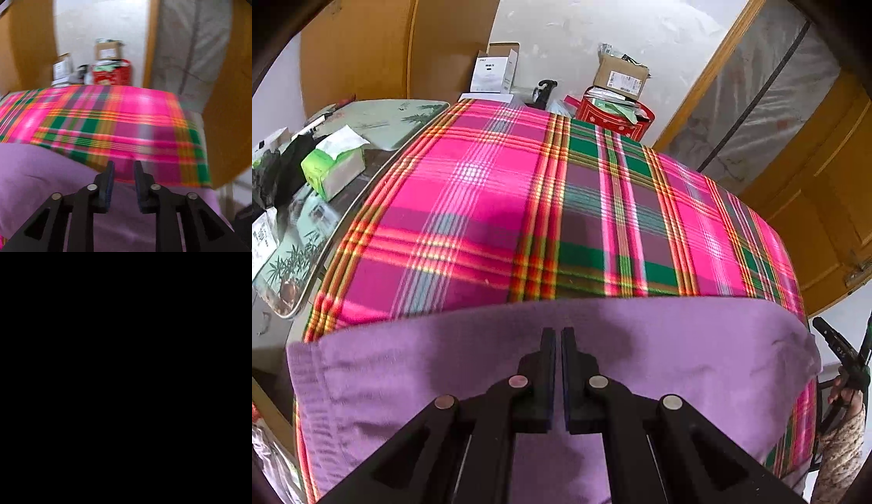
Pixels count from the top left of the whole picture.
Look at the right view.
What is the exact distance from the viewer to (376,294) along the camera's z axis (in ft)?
0.39

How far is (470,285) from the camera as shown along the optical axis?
0.14m

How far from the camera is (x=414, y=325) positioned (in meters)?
0.12

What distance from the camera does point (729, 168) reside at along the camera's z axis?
47.13 inches

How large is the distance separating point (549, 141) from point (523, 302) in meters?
0.20

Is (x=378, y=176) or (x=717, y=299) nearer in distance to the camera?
(x=378, y=176)

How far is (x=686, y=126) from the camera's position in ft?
3.54

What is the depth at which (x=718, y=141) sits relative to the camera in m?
1.08

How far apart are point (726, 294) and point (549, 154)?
0.807 feet

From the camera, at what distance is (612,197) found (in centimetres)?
22.6

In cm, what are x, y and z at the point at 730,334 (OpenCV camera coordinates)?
(16.7, 6.1, 18.3)

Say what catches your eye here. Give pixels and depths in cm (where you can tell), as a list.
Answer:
- green tissue box (336, 163)
- purple garment (485, 364): 11.9 cm
- cardboard box (620, 75): 67.4 cm
- red tin (614, 112): 70.5 cm
- side table (380, 121)

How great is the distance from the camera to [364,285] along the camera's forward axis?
118 mm

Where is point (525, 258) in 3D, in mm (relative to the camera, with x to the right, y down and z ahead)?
(-23, -10, 164)

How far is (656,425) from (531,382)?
4.7cm

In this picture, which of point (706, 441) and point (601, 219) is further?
point (601, 219)

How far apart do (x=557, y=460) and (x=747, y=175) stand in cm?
187.0

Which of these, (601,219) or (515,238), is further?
(601,219)
